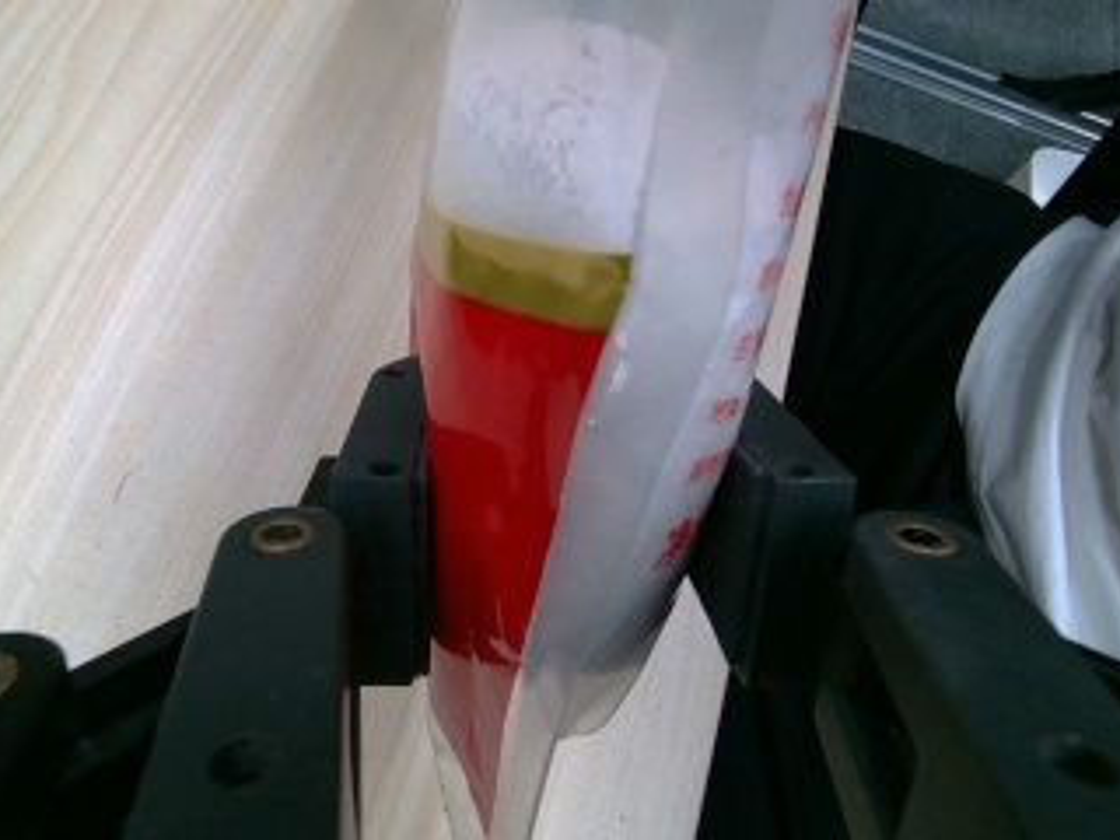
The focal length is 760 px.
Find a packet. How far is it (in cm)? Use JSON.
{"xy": [635, 110], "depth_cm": 6.3}
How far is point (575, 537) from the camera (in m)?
0.079
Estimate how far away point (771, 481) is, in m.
0.080
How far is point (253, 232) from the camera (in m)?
0.245
